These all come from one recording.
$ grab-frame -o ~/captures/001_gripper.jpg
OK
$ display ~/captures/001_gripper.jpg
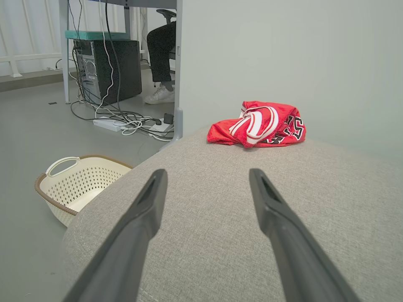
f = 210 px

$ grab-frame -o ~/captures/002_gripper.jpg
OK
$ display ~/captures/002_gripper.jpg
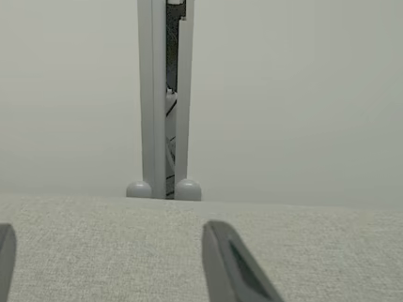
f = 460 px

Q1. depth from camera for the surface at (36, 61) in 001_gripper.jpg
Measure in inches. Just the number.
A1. 88.7

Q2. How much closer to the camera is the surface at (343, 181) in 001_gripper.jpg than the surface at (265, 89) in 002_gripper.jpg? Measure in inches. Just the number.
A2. 12.6

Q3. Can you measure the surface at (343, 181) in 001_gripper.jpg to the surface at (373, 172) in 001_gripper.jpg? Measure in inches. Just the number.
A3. 3.6

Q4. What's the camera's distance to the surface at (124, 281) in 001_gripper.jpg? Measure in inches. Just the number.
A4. 2.2

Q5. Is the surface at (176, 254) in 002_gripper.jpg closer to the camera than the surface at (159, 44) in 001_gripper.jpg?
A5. yes

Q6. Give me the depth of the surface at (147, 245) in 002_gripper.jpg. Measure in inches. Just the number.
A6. 12.8

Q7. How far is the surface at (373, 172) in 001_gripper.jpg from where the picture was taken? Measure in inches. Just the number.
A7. 14.2

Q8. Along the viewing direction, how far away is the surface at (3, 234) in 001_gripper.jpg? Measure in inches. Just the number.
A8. 26.1

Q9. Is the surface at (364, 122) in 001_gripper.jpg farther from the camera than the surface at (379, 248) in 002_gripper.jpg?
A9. yes

